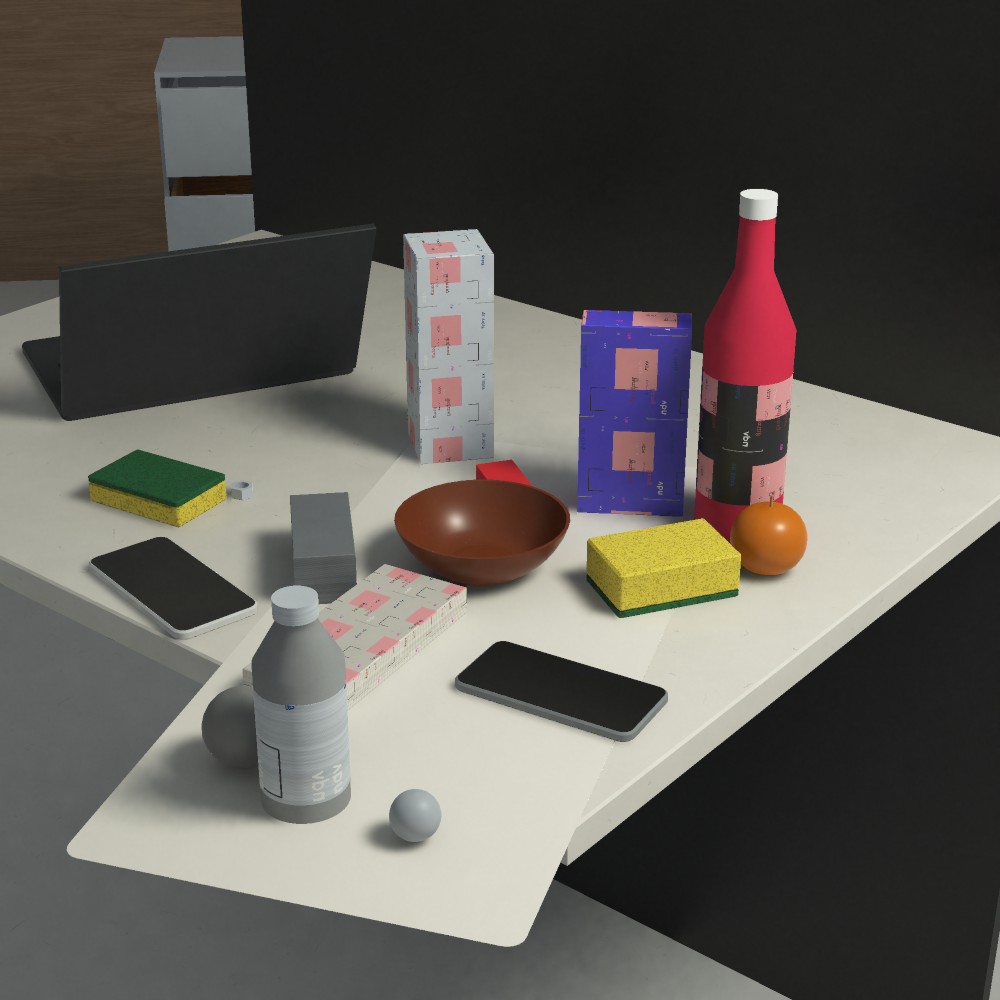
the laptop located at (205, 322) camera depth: 1.8 m
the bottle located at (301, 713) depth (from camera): 1.2 m
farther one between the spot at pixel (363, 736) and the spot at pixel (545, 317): The spot at pixel (545, 317)
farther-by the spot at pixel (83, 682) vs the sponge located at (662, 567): 1.4 m
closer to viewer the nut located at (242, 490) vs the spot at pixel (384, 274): The nut located at (242, 490)
